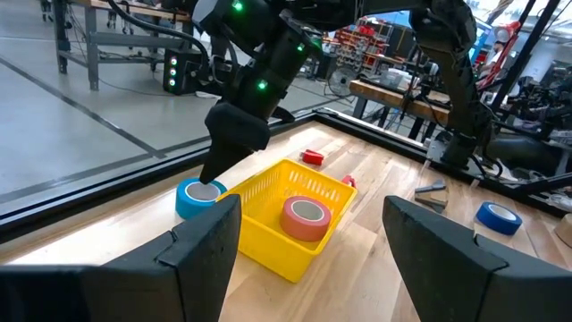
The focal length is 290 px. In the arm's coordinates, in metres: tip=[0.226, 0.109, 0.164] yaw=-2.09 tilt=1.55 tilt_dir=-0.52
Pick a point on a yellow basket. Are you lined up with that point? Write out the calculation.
Yellow basket: at (272, 247)
Spot straight below the gripper: below the image
Error right in the image ≈ 0.000 m
Error up in the image ≈ 0.128 m
Image right, in the arm's axes = (cos(yaw), sin(yaw)) = (cos(-2.09), sin(-2.09)) = (-0.496, -0.868)
Image up, in the arm's axes = (-sin(yaw), cos(yaw)) = (0.868, -0.496)
Move = error right × image right + error up × image up = 0.000 × (-0.496, -0.868) + 0.128 × (0.868, -0.496) = (0.111, -0.063) m
New position = tip + move = (0.226, 0.109) + (0.111, -0.063) = (0.337, 0.046) m
Distance to move = √(0.111² + (-0.063)²) = 0.128 m
Lined up (within 0.02 m)? 0.128 ≥ 0.02, so no
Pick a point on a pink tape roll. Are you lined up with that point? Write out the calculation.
Pink tape roll: at (304, 217)
Spot straight below the gripper: below the image
Error right in the image ≈ 0.040 m
Error up in the image ≈ 0.215 m
Image right, in the arm's axes = (cos(yaw), sin(yaw)) = (cos(-2.09), sin(-2.09)) = (-0.496, -0.868)
Image up, in the arm's axes = (-sin(yaw), cos(yaw)) = (0.868, -0.496)
Move = error right × image right + error up × image up = 0.040 × (-0.496, -0.868) + 0.215 × (0.868, -0.496) = (0.167, -0.141) m
New position = tip + move = (0.226, 0.109) + (0.167, -0.141) = (0.393, -0.032) m
Distance to move = √(0.167² + (-0.141)²) = 0.219 m
Lined up (within 0.02 m)? 0.219 ≥ 0.02, so no
